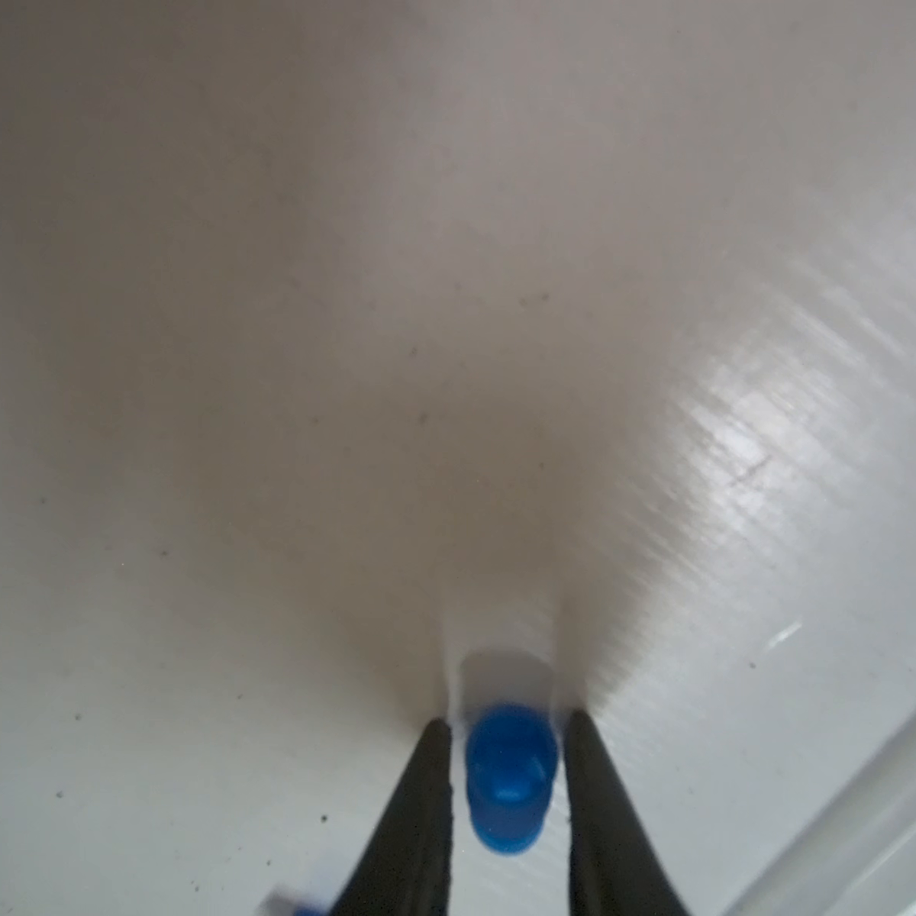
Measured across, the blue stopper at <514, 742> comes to 0.015 m.
